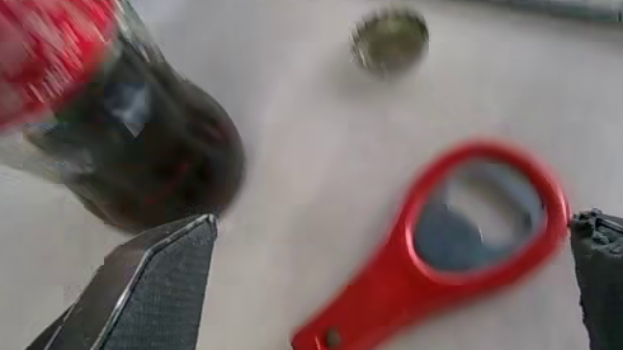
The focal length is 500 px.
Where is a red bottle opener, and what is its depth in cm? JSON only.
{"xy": [435, 254], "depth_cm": 15.0}
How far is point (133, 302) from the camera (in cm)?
6.7
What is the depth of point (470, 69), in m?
0.177
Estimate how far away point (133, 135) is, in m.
0.141
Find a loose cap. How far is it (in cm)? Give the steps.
Position in the image: (388, 38)
Endpoints: (353, 56), (426, 28)
Size in pixels = √((426 − 353)² + (56 − 28)²) = 78 px
Physical size ≈ 2.9 cm
Depth = focal length × physical size / size in pixels = 500 × 2.9 / 78 = 18.6 cm
